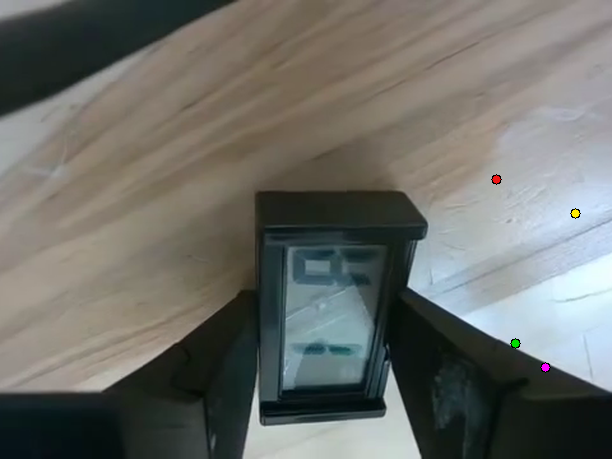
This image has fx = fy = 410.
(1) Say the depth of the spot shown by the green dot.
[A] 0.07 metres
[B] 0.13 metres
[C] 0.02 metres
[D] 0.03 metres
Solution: B
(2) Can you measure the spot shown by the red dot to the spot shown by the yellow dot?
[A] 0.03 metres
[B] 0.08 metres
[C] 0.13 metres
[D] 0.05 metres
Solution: A
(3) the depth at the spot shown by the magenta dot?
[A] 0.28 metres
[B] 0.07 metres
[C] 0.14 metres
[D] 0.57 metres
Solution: B
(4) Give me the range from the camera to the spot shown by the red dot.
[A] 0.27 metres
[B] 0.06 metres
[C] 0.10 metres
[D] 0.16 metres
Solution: C
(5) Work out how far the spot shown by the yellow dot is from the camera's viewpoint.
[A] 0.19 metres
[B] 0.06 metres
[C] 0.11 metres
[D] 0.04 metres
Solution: C
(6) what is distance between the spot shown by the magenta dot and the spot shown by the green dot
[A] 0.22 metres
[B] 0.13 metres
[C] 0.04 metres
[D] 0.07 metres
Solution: D
